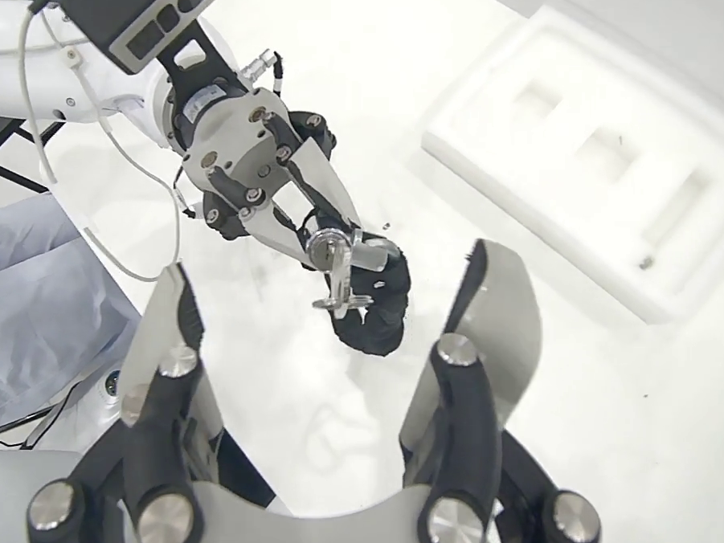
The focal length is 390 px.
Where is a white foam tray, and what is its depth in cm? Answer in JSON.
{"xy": [649, 189], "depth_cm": 36.5}
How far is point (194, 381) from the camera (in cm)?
8.5
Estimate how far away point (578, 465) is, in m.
0.35
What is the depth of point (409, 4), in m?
0.49
